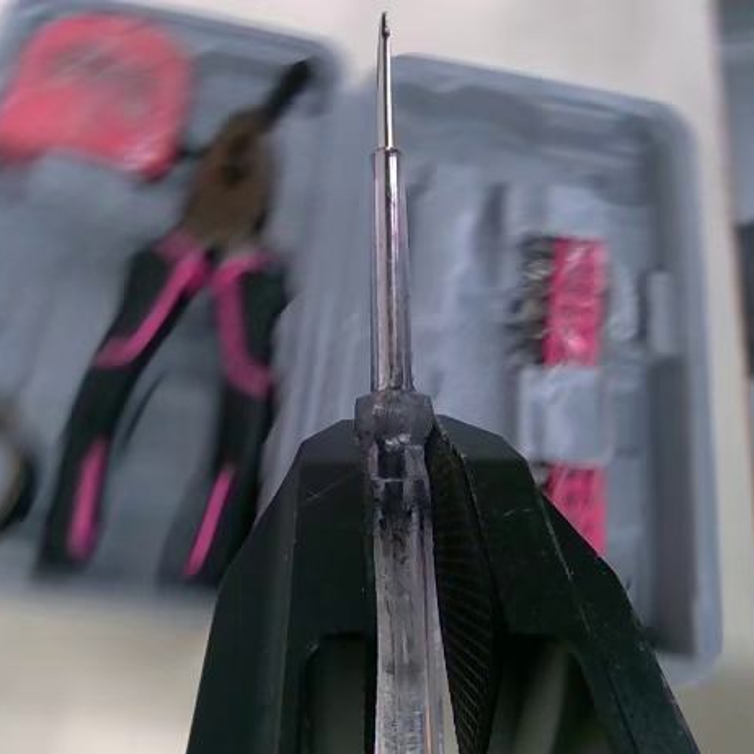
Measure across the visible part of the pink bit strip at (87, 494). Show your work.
Real size ≈ 3.2 cm
Edges: (78, 560), (95, 442)
Apparent size = √((95 - 78)² + (560 - 442)²) = 119 px
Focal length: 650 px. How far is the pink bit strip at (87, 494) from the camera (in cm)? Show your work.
Distance from the camera = focal length × real size / apparent size = 650 × 3.2 / 119 = 17.5 cm
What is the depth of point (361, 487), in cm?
7.1
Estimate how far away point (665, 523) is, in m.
0.202
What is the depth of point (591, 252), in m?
0.223
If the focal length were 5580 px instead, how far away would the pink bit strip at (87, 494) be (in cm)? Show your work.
Distance from the camera = focal length × real size / apparent size = 5580 × 3.2 / 119 = 150.1 cm
